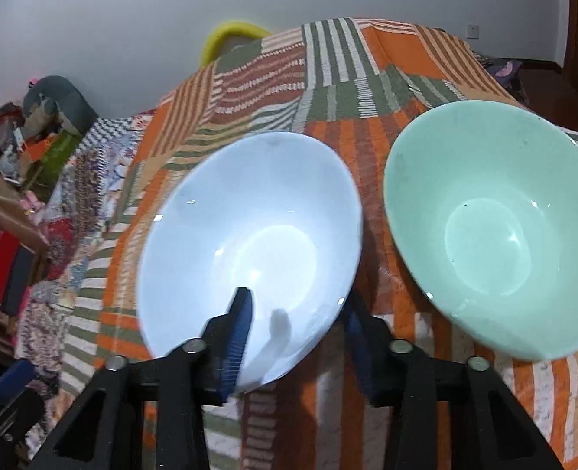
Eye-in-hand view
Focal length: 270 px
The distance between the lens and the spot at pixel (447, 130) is 13 cm.
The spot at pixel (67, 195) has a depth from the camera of 63 cm.
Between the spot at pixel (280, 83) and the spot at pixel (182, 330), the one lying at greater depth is the spot at pixel (280, 83).
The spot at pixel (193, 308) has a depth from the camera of 16 cm.
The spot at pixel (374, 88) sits 27 cm from the camera.
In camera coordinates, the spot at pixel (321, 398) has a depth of 11 cm.
